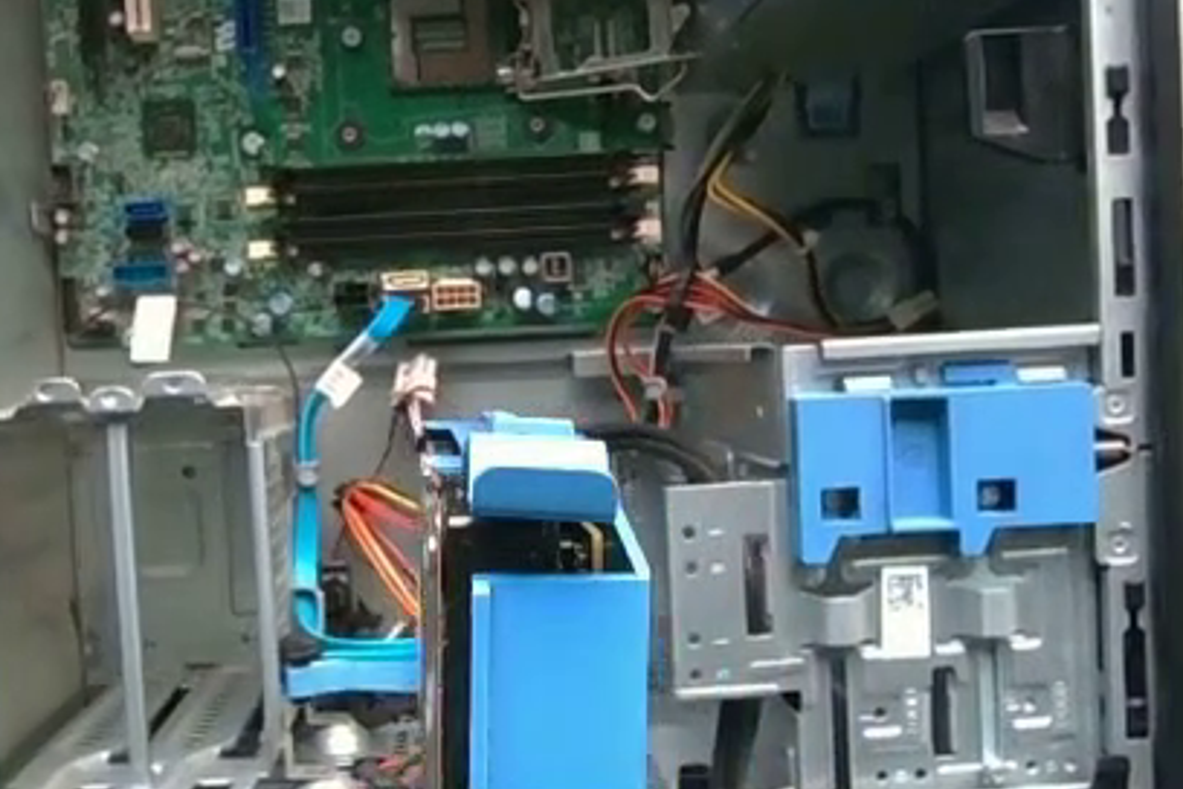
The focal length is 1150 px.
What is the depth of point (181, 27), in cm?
45.4
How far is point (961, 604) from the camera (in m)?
0.317
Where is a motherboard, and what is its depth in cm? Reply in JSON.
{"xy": [369, 4], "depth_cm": 45.4}
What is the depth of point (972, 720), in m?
0.320
